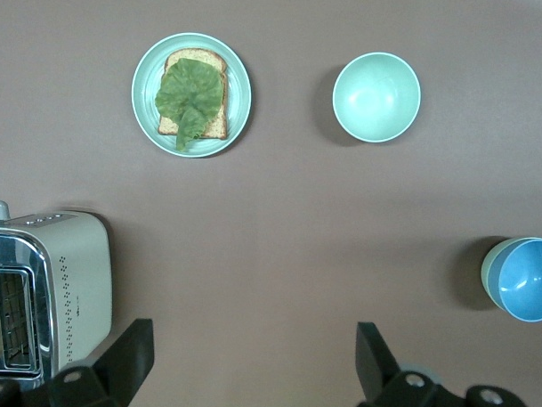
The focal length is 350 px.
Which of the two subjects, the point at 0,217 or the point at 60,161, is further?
the point at 60,161

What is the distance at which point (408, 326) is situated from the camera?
0.63 metres

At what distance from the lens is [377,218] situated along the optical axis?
0.61 metres

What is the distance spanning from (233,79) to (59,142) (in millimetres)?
330

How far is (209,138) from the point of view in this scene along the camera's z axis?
58.8 centimetres

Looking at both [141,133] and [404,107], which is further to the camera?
[141,133]

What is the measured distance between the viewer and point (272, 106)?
0.59 m

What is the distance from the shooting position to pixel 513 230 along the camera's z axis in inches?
23.53

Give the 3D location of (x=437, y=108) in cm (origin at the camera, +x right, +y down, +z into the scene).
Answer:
(28.1, -16.1, 57.8)

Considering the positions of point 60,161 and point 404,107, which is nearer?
point 404,107

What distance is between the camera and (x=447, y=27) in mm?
561

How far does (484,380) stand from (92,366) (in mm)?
752

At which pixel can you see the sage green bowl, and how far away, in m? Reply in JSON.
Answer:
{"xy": [491, 253], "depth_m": 0.571}

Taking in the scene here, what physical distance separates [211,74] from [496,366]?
73.5 centimetres

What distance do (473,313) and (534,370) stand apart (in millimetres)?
166

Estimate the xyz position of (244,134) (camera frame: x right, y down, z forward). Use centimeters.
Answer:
(-4.6, -12.0, 59.9)

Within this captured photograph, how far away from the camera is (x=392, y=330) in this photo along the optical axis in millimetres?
631

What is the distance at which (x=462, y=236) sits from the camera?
23.75 inches
